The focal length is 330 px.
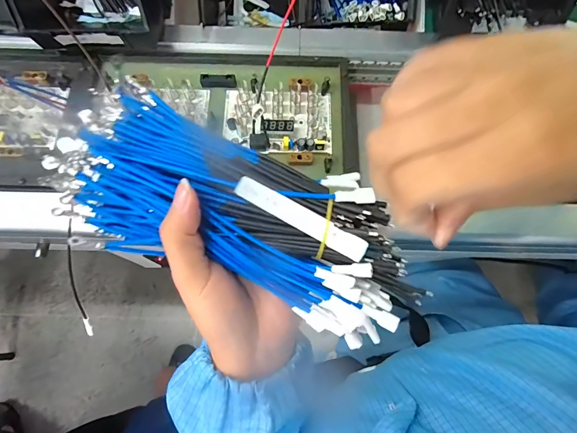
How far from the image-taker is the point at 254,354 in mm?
192

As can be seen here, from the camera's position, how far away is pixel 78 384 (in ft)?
3.31

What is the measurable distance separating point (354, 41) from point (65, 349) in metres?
1.20

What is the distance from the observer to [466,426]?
198 millimetres

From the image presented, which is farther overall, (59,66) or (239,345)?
(59,66)

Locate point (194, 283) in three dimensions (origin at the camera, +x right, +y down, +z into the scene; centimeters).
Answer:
(-5.0, 3.5, 17.3)

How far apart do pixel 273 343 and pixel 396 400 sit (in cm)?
11.2

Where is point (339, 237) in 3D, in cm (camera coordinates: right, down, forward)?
(2.8, 1.2, 18.1)

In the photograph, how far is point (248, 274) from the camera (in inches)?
7.48

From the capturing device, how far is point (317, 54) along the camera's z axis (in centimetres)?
44.9

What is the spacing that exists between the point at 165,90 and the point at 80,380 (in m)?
1.03

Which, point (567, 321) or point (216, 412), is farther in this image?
point (567, 321)

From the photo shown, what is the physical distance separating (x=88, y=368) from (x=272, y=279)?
3.763 feet

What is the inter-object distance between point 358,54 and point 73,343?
3.860 feet

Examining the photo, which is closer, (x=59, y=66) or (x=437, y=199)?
(x=437, y=199)

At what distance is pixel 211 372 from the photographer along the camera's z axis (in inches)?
7.69

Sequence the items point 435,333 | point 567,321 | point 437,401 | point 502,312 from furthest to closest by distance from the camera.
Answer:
1. point 567,321
2. point 502,312
3. point 435,333
4. point 437,401

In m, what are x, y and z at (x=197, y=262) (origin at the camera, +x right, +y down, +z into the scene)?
(-0.049, 0.024, 0.174)

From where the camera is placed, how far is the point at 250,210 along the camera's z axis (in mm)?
187

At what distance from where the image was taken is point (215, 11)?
555 millimetres

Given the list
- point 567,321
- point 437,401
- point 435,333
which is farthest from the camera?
point 567,321

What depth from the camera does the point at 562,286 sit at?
694 mm
